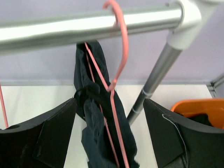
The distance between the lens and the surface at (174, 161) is 8.2 centimeters.
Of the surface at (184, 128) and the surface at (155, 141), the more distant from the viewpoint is the surface at (155, 141).
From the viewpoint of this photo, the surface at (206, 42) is 49.6 centimeters away.
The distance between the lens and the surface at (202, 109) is 52.4 centimeters.
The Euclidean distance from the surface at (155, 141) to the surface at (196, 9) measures 10.8 centimeters.
